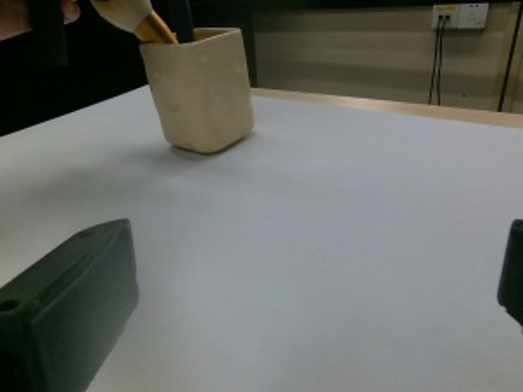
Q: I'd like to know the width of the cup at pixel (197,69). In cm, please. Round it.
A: 10 centimetres
